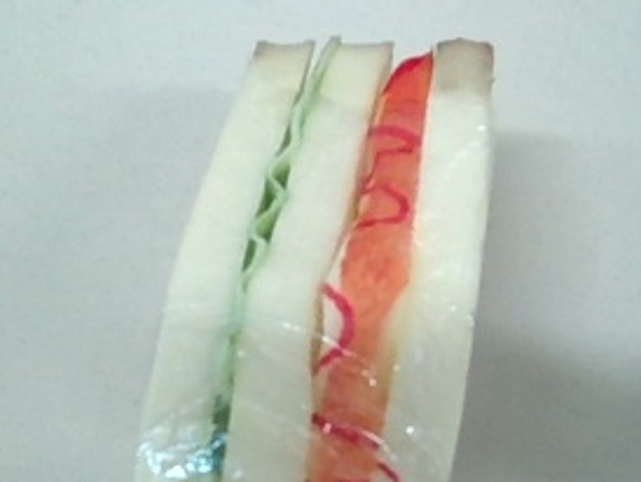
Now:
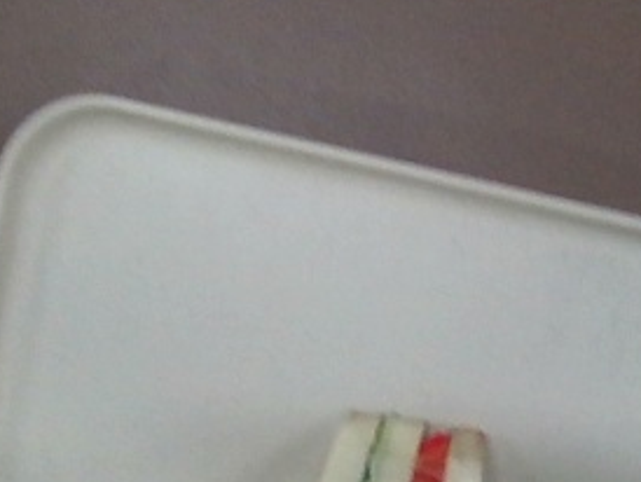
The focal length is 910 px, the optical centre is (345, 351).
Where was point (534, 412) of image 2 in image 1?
[627, 162]
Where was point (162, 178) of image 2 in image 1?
out of view
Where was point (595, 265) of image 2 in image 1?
out of view
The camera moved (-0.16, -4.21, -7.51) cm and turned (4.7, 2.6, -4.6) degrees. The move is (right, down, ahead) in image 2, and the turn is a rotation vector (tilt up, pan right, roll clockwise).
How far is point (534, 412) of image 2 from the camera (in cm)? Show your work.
Match in image 1: (627, 162)
Lens distortion: small
With the camera's turn undone = (627, 162) rotated by (-4.7, -2.6, 4.6) degrees = (590, 261)
Shift in y = 261 - 412 = -151 px
Pixels from centre = 261 - 351 = -90 px
Depth = (focal length · move down - pixels from centre · move ahead) / shift = (910 · (-4.21) - (-90) · (-7.51)) / (-151) = (-3831.1 - 675.9) / (-151) = -4507 / (-151) = 29.8 cm
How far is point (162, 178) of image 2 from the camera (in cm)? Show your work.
Match in image 1: out of view, so can't triangulate
Depth ≈ 29.8 cm
